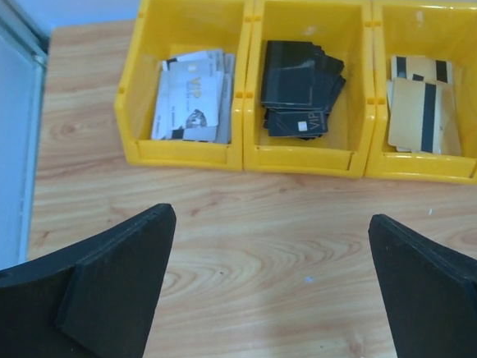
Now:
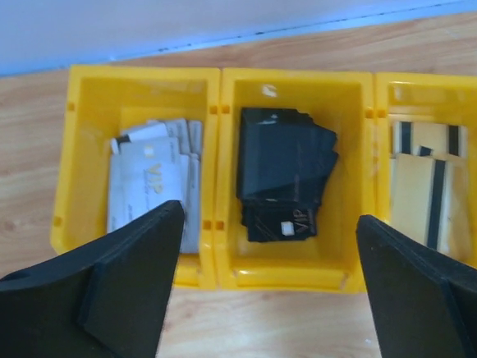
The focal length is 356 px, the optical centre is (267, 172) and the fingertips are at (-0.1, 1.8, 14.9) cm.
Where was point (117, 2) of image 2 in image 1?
out of view
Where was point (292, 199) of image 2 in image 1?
[307, 103]
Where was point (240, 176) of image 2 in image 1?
[265, 86]
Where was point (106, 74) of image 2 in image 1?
out of view
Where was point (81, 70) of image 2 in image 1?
out of view
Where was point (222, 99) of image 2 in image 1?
[255, 13]
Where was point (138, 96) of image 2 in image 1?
[187, 29]
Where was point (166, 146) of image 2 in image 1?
[206, 65]
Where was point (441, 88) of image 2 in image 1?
[425, 15]
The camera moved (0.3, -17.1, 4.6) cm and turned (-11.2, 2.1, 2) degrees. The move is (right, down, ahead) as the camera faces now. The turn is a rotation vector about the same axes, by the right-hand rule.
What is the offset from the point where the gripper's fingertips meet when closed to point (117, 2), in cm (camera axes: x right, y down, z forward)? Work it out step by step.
Match in image 1: out of view, so can't triangulate
Estimated depth ~ 29.2 cm
Right of the camera ~ -12.4 cm
Down from the camera ~ -14.1 cm
From the fingertips = (right, down, depth) - fingertips = (-12.4, -14.1, 29.2) - (-0.1, 1.8, 14.9) = (-12.3, -15.9, 14.3) cm
Is that point where the fingertips would close? no
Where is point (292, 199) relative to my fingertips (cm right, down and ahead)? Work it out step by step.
Match in image 1: (307, 103)
Lens distortion: small
Corrected for the turn = (307, 103) rotated by (11.2, -2.1, -2) degrees = (292, 26)
Shift in y = 26 - 199 = -173 px
Pixels from centre = 26 - 172 = -146 px
Depth = (focal length * move down - pixels from centre * move ahead) / shift = (356 * (-17.1) - (-146) * 4.6) / (-173) = (-6087.6 - (-671.6)) / (-173) = -5416 / (-173) = 31.3 cm
Right of the camera = (x - centre x) * depth / focal length = (292 - 267) * 31.3 / 356 = 2.2 cm
Down from the camera = (y - centre y) * depth / focal length = (199 - 172) * 31.3 / 356 = 2.4 cm
From the fingertips = (right, down, depth) - fingertips = (2.2, 2.4, 31.3) - (-0.1, 1.8, 14.9) = (2.3, 0.6, 16.4) cm
Is that point where the fingertips would close? no
